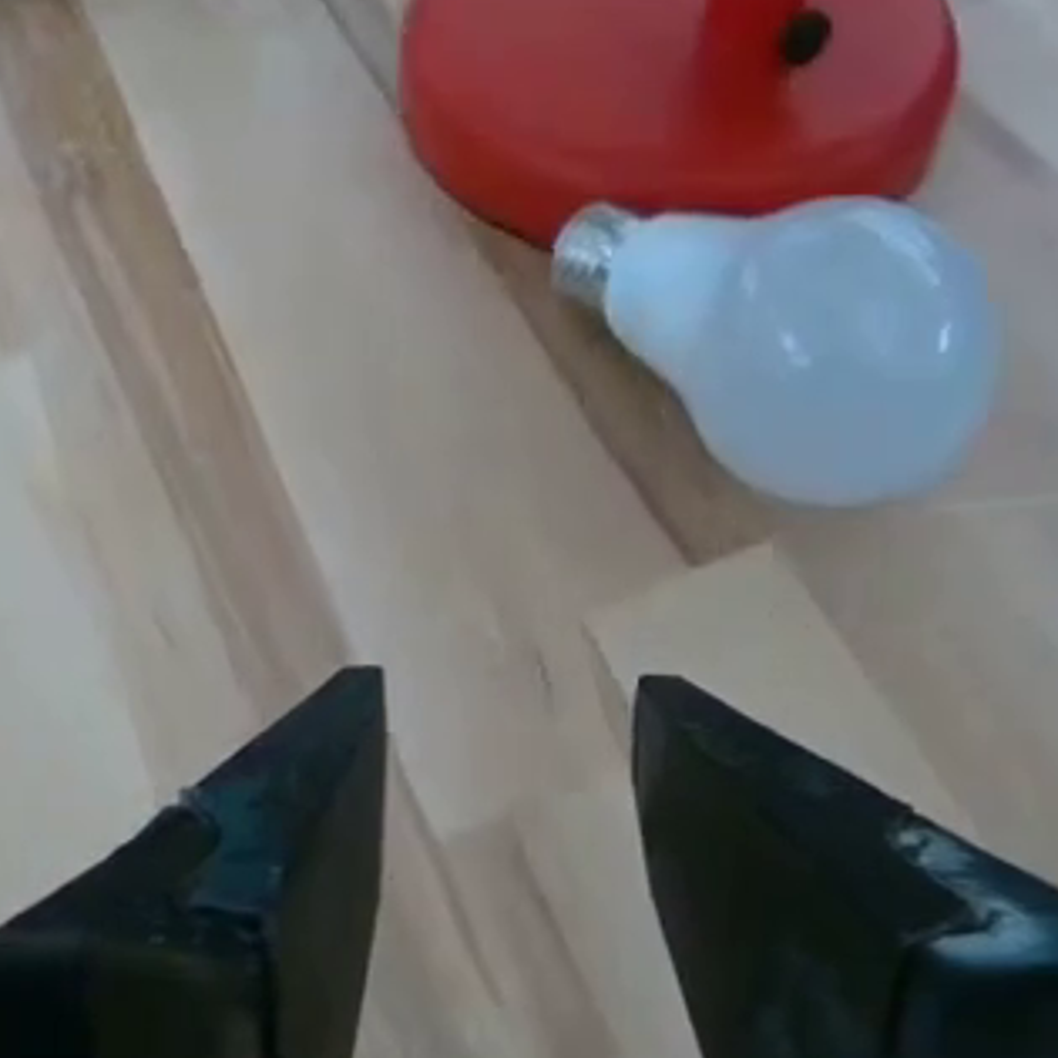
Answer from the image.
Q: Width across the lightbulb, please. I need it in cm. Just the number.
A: 7
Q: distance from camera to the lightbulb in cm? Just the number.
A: 21
